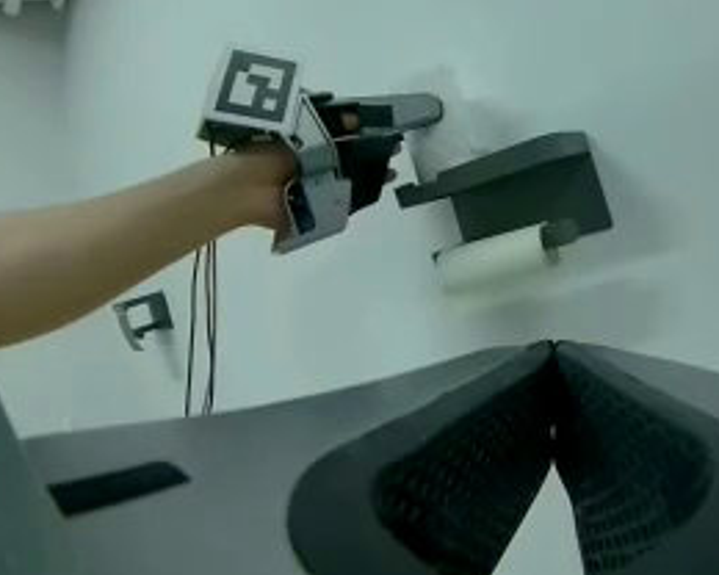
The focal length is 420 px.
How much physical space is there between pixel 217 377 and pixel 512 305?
2.642 feet

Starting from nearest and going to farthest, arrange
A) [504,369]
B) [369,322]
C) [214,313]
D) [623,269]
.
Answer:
[504,369] < [623,269] < [369,322] < [214,313]

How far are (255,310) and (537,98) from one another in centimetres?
63.4

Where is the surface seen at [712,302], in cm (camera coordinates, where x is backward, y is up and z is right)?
(-28.5, -3.5, 29.4)

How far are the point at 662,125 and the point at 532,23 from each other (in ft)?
0.549

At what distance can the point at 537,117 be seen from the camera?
13.79 inches

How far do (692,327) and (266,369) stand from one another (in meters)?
0.725

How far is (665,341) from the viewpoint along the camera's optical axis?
0.329 meters

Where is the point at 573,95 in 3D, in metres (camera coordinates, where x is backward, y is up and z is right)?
(-0.317, 0.171, 0.186)

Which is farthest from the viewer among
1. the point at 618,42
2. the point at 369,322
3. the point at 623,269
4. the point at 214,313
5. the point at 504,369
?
the point at 214,313

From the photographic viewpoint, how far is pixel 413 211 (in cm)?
49.7

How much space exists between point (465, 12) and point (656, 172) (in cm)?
26.7

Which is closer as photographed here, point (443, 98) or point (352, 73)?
point (443, 98)

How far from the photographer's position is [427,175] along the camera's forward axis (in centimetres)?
37.8

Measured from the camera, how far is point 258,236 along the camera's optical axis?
2.485 ft

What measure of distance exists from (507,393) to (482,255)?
25.2 cm

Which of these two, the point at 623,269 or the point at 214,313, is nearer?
the point at 623,269

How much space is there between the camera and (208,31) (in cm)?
76.8

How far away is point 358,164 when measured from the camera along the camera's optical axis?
384mm

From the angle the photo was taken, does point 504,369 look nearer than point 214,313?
Yes

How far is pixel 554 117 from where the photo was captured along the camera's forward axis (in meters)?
0.338

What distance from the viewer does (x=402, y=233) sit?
51.9cm

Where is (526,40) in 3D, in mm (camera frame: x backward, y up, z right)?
(-333, 236, 146)
